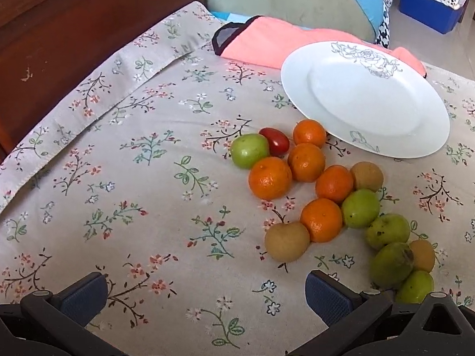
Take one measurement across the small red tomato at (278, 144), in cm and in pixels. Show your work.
True size ≈ 2.7 cm
Opposite edges: (268, 127), (284, 154)
Size in the image = sqrt((284 - 268)^2 + (154 - 127)^2) = 31 px
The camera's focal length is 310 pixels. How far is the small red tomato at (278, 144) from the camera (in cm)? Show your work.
Distance = focal length * true size / size in the image = 310 * 2.7 / 31 = 27.0 cm
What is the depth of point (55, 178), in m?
0.28
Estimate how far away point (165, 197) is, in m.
0.25
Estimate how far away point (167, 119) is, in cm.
30.6
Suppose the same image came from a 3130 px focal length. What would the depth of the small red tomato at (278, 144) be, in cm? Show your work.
Distance = focal length * true size / size in the image = 3130 * 2.7 / 31 = 272.6 cm
